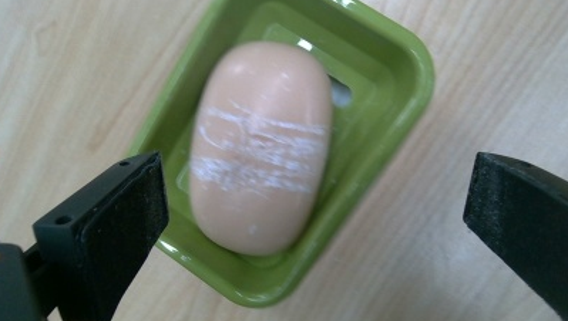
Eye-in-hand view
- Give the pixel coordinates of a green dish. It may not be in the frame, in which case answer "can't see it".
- (x=380, y=122)
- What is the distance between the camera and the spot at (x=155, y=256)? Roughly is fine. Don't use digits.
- One hundred seventy-four millimetres.
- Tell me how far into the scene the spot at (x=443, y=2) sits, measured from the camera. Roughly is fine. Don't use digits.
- One hundred forty millimetres.
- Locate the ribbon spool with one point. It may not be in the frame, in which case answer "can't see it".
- can't see it
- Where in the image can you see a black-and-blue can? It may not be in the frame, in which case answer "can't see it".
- can't see it
